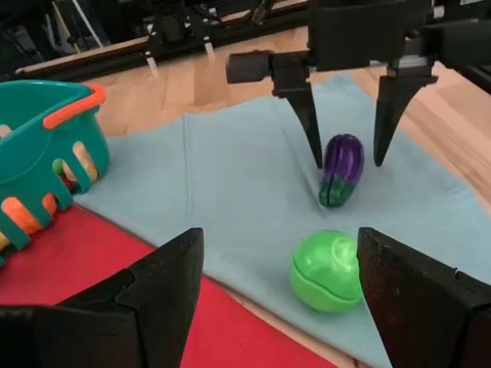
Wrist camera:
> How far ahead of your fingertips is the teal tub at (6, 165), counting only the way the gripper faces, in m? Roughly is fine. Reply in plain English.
Projected onto the approach axis, the distance from the fingertips to the teal tub at (6, 165) comes to 0.16 metres.
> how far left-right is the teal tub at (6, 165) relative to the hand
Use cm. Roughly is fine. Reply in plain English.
To be in line with the teal tub at (6, 165), the fingertips should slide 21 centimetres left.
